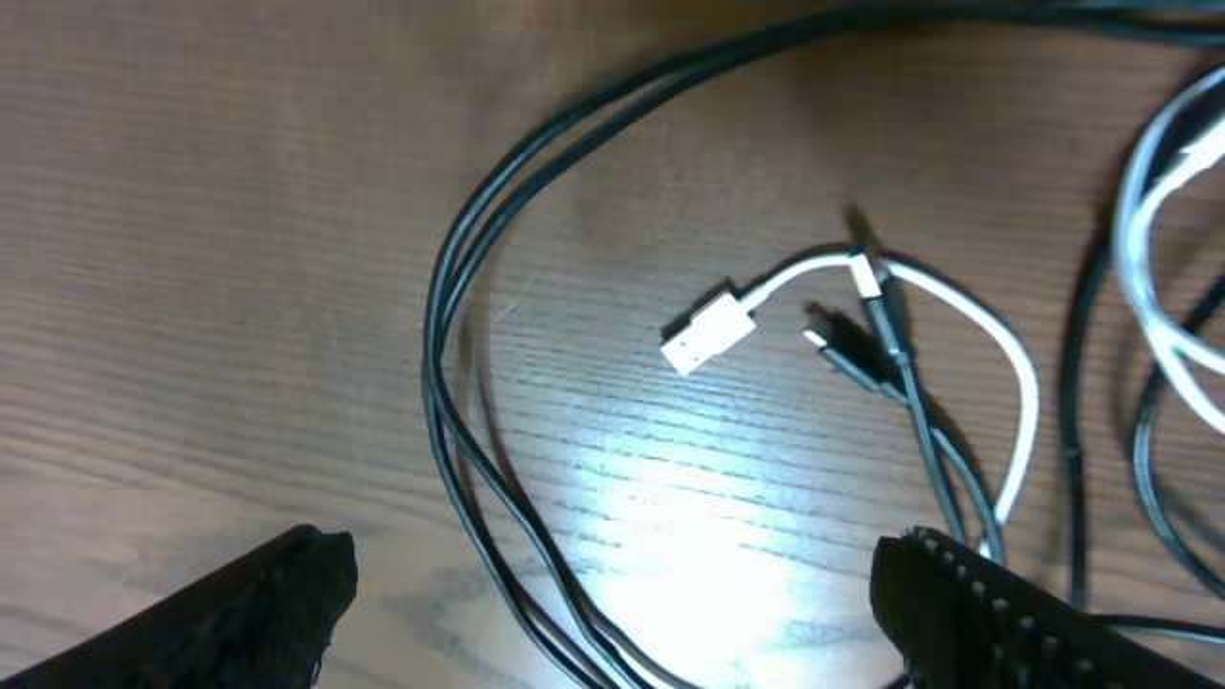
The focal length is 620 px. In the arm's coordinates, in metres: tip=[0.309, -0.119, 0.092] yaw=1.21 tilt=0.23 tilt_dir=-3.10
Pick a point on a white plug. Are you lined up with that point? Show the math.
White plug: pixel (720, 324)
Where the gripper would land: (645, 375)
Offset right in the image ≈ 0.022 m
Offset up in the image ≈ 0.018 m
Image right, in the arm's axes = (cos(yaw), sin(yaw)) = (cos(1.21), sin(1.21)) = (0.353, 0.936)
Image up, in the arm's axes = (-sin(yaw), cos(yaw)) = (-0.936, 0.353)
Move = offset right × image right + offset up × image up = 0.022 × (0.353, 0.936) + 0.018 × (-0.936, 0.353) = (-0.009, 0.027) m
Target = tip + move = (0.309, -0.119) + (-0.009, 0.027) = (0.300, -0.092) m
Distance to move = √((-0.009)² + 0.027²) = 0.028 m
Lined up (within 0.02 m)? 0.028 ≥ 0.02, so no
